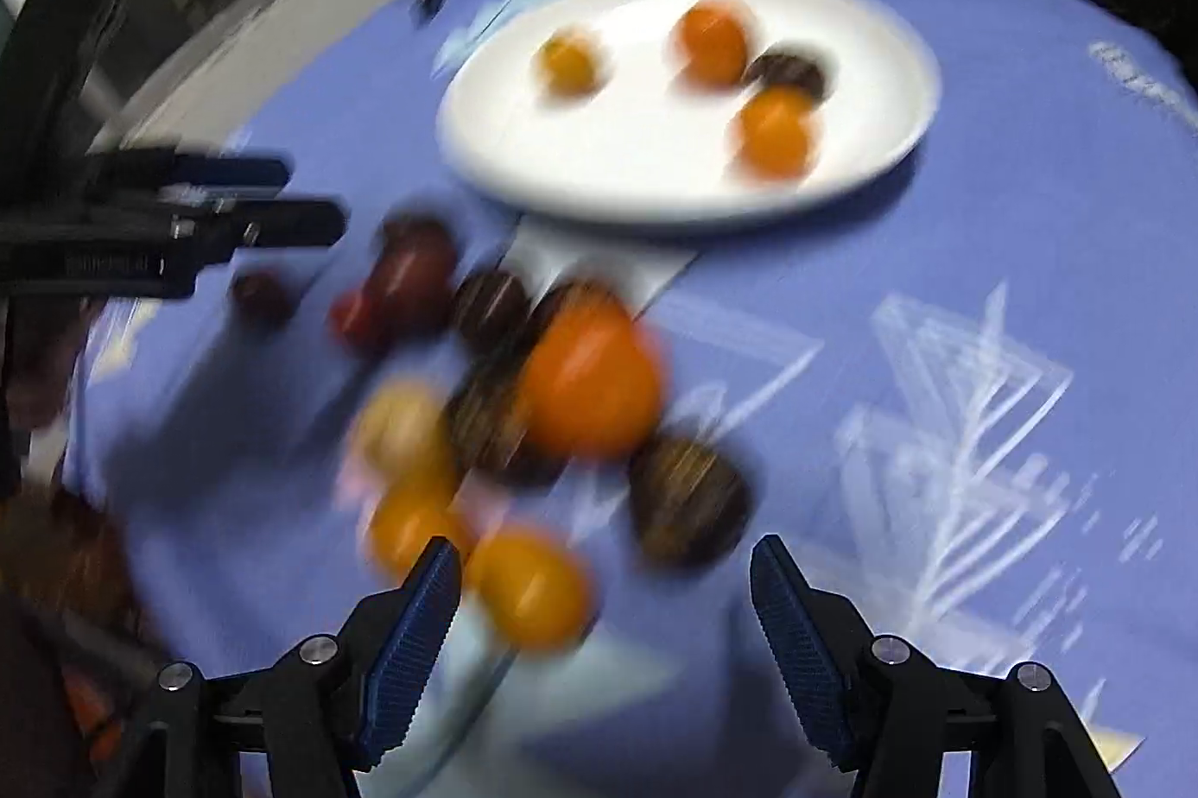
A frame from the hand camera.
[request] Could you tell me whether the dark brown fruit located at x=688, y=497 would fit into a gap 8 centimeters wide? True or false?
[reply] true
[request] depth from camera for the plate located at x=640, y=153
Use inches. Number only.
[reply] 9.2
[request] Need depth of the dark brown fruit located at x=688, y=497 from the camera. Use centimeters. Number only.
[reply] 15.0
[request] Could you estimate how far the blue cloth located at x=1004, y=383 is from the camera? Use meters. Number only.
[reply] 0.159
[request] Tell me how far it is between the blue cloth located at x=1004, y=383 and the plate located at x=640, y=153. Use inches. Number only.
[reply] 7.5
